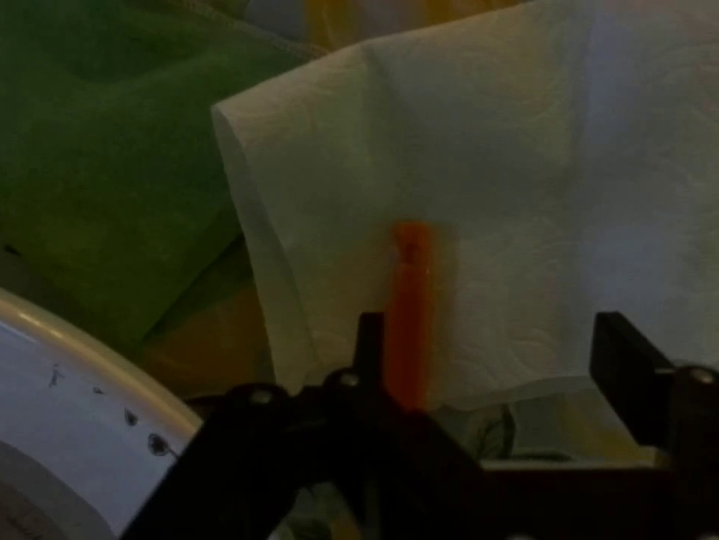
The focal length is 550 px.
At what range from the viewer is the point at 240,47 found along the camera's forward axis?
0.588 feet

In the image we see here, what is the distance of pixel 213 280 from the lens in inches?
8.15

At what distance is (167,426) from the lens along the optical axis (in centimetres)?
14.4

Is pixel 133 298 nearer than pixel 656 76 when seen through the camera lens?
No

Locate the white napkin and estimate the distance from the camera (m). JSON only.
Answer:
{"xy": [509, 150], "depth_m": 0.175}

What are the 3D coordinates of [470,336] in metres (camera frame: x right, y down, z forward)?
(0.039, 0.023, 0.191)

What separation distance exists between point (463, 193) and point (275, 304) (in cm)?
7.4

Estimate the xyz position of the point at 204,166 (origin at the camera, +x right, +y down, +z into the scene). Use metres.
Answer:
(-0.051, -0.034, 0.185)

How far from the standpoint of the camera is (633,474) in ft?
0.299

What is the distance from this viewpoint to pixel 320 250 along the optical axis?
0.182 metres

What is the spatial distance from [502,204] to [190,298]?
0.119m

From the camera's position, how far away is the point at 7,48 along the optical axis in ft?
0.580

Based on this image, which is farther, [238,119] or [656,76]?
[656,76]

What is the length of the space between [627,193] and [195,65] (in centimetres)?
14.7

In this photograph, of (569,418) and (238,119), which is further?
(569,418)

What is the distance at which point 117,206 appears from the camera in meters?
0.189

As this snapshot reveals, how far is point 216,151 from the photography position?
18.3 cm

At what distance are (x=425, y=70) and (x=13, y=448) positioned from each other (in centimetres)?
19.8
